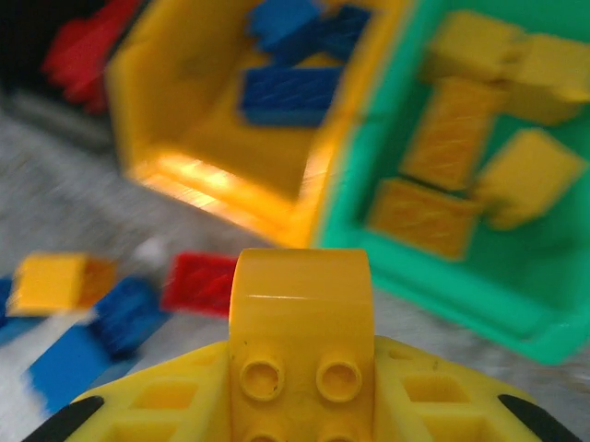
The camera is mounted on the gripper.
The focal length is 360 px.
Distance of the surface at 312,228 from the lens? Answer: 17.4cm
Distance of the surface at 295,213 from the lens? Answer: 17.7cm
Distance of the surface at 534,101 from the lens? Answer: 20.0cm
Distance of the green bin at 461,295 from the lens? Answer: 16.3cm
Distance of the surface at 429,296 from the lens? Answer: 17.0cm
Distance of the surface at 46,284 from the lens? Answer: 20.3cm
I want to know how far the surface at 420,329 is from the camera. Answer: 19.8cm
